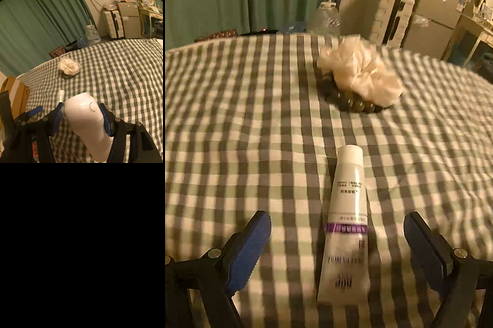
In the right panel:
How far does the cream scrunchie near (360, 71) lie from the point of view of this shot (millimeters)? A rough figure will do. 173 millimeters
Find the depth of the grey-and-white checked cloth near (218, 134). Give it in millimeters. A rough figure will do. 149 millimeters
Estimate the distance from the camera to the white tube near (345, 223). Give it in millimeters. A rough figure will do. 119 millimeters
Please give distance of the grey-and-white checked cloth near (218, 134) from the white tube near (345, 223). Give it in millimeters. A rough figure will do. 127 millimeters
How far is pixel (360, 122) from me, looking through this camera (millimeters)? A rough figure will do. 173 millimeters
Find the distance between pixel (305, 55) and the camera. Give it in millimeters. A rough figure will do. 217 millimeters
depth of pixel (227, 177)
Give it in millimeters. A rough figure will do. 132 millimeters
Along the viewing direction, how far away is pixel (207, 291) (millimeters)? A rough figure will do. 50 millimeters
